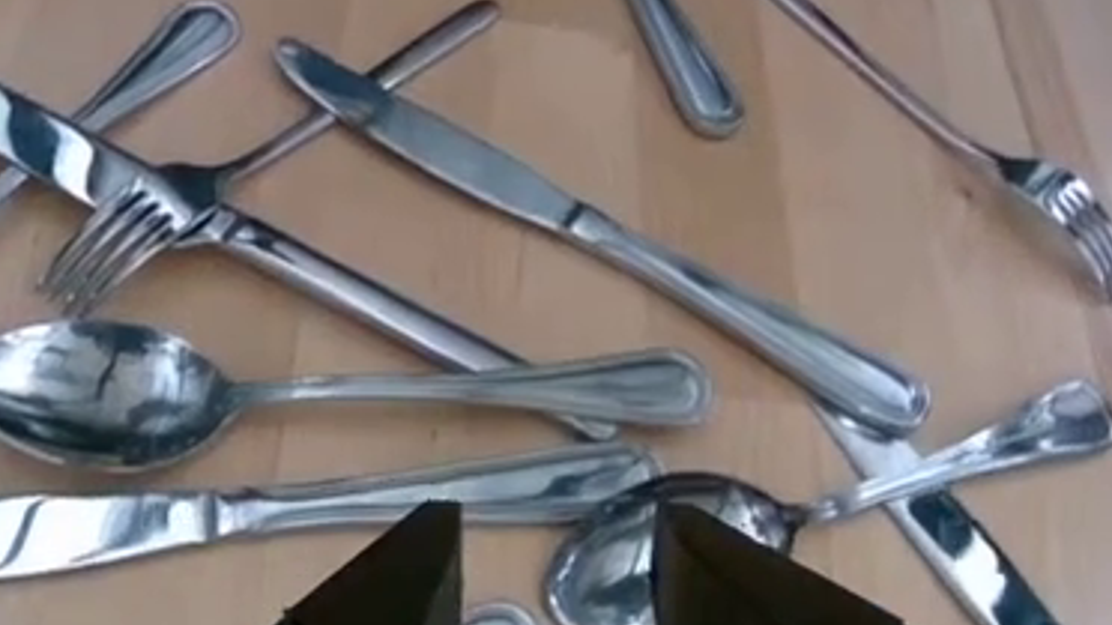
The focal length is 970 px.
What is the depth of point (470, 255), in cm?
27.2
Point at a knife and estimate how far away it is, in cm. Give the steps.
Pixel: (865, 387)
Endpoints: (279, 64), (923, 419)
Apparent size = sqrt((923 - 279)**2 + (419 - 64)**2) = 735 px
Real size ~ 21.1 cm
Depth = focal length * real size / apparent size = 970 * 21.1 / 735 = 27.8 cm
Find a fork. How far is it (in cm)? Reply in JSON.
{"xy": [1050, 195], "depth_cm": 30.7}
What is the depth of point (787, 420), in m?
0.26
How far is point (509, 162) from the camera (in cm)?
28.6
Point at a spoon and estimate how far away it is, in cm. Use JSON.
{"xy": [103, 396], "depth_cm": 21.9}
